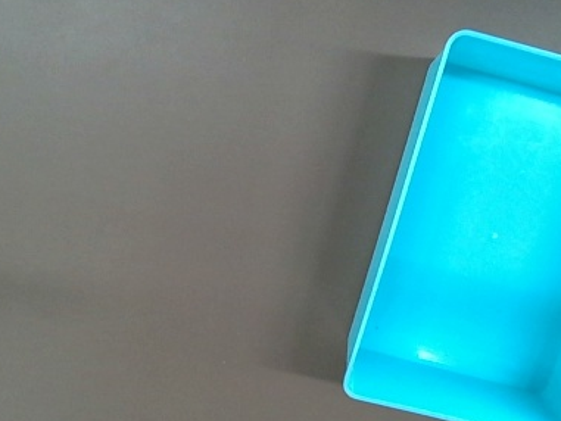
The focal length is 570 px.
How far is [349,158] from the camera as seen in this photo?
1.854 feet

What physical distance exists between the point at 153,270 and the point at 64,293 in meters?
0.101

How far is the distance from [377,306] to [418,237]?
0.083m

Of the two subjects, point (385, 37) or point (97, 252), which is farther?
point (97, 252)

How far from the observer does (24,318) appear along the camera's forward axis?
605 millimetres

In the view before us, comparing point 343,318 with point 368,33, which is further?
point 343,318

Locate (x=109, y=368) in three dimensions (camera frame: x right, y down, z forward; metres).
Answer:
(-0.186, 0.173, 0.609)

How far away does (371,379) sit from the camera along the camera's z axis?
1.732 ft

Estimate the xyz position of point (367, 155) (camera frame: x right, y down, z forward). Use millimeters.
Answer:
(85, -53, 564)

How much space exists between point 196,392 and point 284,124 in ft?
0.986

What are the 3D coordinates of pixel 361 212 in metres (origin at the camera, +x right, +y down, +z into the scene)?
(0.081, 0.003, 0.572)

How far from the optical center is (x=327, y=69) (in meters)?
0.554

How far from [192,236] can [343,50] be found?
233 millimetres

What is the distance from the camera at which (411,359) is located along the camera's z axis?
0.592 metres

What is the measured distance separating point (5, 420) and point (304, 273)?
1.245 ft

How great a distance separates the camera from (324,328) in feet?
1.939

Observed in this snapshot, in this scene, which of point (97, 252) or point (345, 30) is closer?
point (345, 30)

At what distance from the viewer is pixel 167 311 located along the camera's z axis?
59.6 cm

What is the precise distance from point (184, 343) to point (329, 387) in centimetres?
16.2

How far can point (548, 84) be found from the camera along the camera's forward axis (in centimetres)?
52.8

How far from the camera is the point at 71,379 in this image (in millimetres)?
613
